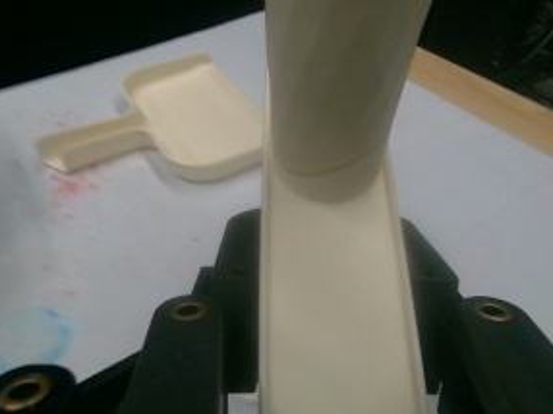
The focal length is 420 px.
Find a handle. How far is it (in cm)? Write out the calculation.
Location: (87, 146)
Opposite edges: (43, 159), (144, 127)
Size in the image = √((144 - 43)² + (159 - 127)²) = 106 px
Real size ≈ 8.5 cm
Depth = focal length · real size / size in the image = 420 · 8.5 / 106 = 33.7 cm
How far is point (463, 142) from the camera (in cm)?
35.3
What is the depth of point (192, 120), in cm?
37.6
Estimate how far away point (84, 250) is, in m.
0.28
